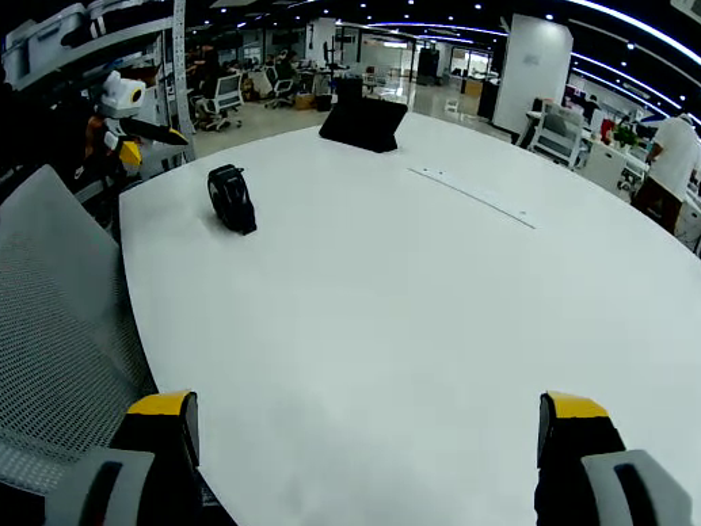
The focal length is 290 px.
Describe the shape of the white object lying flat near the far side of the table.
It is long, thin and straight, like a narrow strip.
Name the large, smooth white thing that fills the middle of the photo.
A table
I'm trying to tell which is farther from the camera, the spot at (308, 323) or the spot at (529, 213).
spot at (529, 213)
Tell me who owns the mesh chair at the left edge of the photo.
I can't tell who owns the chair from this photo.
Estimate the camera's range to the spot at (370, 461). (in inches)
7.2
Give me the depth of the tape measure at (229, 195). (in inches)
14.9
